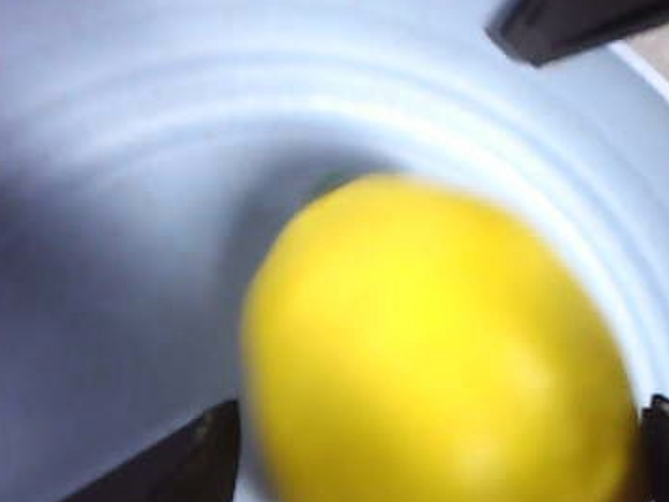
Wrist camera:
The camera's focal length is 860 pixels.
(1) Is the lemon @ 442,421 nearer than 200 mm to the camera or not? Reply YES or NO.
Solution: YES
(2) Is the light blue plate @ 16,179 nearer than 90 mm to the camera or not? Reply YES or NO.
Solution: NO
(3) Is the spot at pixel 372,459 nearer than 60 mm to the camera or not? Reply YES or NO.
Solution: NO
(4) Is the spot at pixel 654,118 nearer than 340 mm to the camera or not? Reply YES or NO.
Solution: YES
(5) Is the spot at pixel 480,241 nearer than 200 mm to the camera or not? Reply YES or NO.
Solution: YES
